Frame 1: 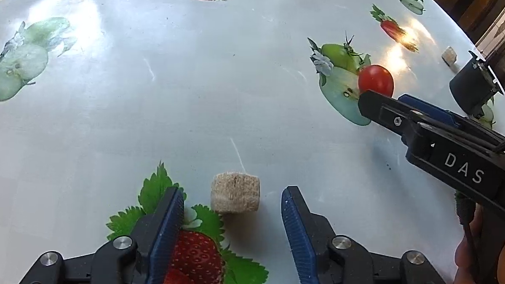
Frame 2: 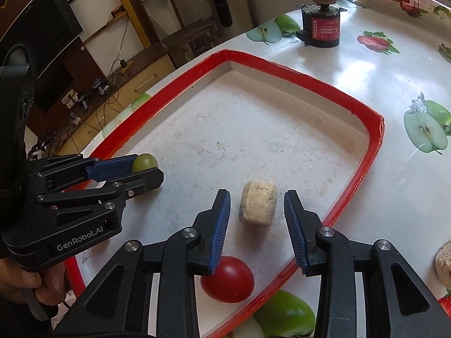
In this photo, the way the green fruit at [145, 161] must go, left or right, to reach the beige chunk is right.
